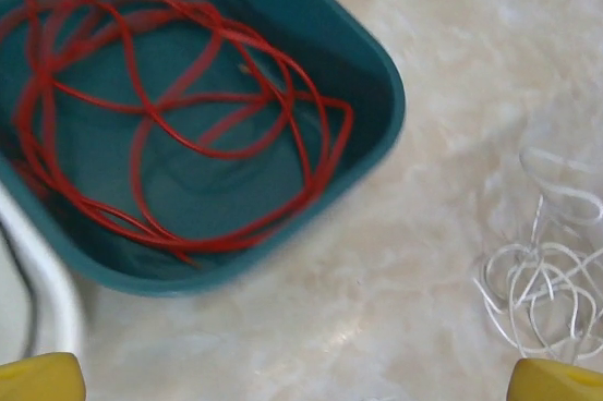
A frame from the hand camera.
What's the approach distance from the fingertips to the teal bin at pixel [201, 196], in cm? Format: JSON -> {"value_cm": 13.7}
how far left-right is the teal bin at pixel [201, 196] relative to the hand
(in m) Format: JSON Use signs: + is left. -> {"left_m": 0.049}
